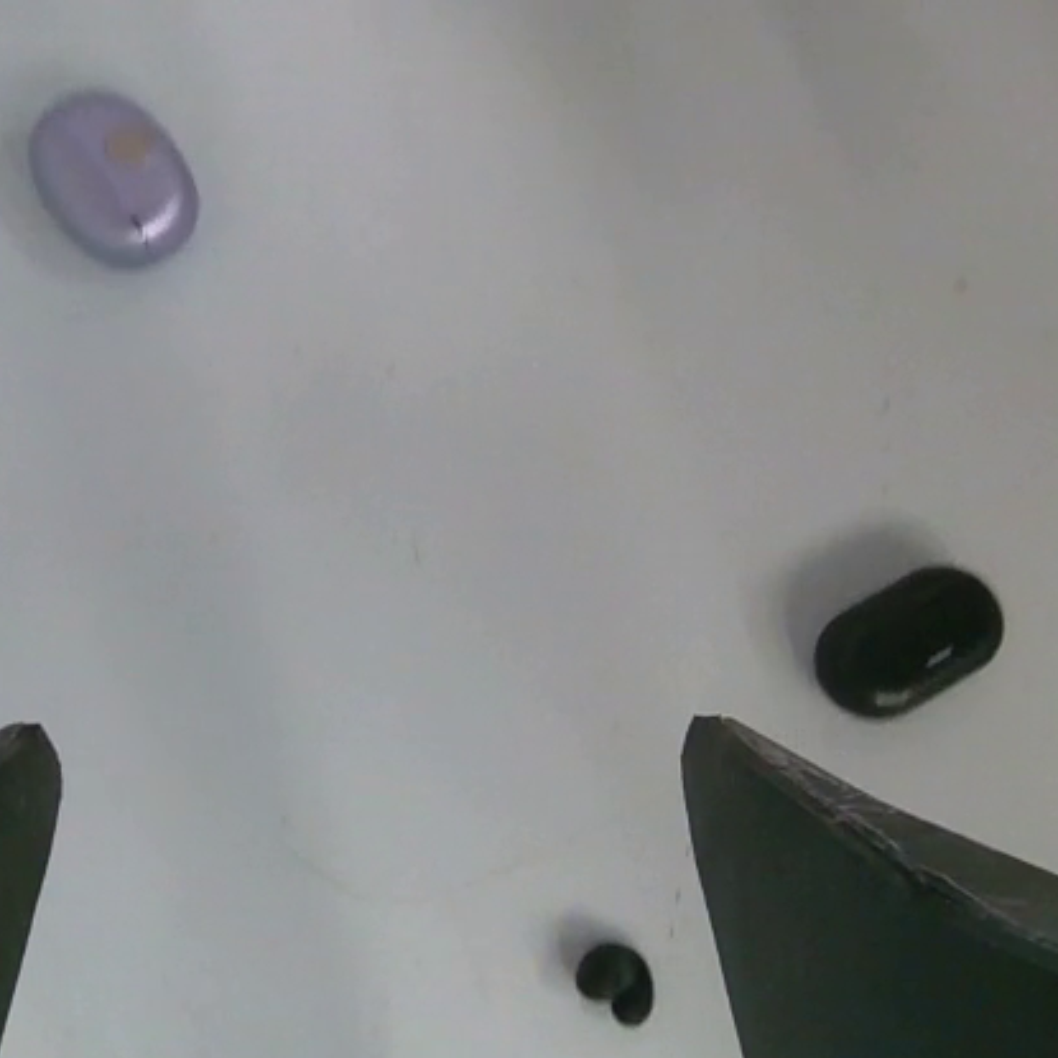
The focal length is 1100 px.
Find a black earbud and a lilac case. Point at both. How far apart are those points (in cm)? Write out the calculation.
Black earbud: at (613, 980), depth: about 35.0 cm
Lilac case: at (110, 172), depth: about 36.7 cm
Gap in the image plane: about 31.3 cm
Depth gap = 36.7 - 35.0 = 1.7 cm
Distance = sqrt(gap in the image plane^2 + depth gap^2) = sqrt(31.3^2 + 1.7^2) = 31.3 cm
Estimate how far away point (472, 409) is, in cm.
38.6
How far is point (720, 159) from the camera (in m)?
0.408
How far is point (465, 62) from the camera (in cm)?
41.0
